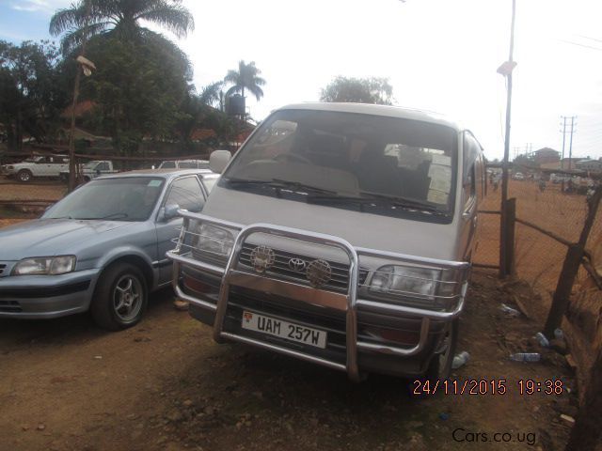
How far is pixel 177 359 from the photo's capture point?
3965mm

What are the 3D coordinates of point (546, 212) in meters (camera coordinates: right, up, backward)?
(3.20, 0.17, -6.29)

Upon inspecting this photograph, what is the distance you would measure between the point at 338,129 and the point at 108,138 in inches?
1156

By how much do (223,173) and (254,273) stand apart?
4.08 feet

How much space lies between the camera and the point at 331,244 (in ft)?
8.80

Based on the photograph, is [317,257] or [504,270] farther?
[504,270]

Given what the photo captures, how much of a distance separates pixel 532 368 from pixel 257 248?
287 centimetres

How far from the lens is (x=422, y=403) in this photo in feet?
11.3

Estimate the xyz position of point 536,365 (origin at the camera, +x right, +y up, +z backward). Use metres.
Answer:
(2.10, -1.25, -4.29)

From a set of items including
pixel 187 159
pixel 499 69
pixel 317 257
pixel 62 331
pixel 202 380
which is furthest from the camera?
pixel 187 159

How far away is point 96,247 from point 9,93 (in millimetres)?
37246

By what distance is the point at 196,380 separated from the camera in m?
3.59

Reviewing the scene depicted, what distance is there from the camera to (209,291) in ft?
10.6

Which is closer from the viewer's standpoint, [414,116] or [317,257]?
[317,257]

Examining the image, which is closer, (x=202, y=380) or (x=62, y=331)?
(x=202, y=380)

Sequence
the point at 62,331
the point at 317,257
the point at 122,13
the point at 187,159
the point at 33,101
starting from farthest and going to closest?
the point at 33,101 → the point at 122,13 → the point at 187,159 → the point at 62,331 → the point at 317,257

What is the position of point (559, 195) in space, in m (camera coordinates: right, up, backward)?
(3.12, 0.36, -5.82)

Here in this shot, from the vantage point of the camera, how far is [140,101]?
22797 millimetres

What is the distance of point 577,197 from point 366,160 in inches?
121

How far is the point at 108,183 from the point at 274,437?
380cm

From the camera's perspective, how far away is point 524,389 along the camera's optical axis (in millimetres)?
3840

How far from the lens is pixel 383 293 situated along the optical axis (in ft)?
9.12

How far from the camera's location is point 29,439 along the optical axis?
9.49 feet
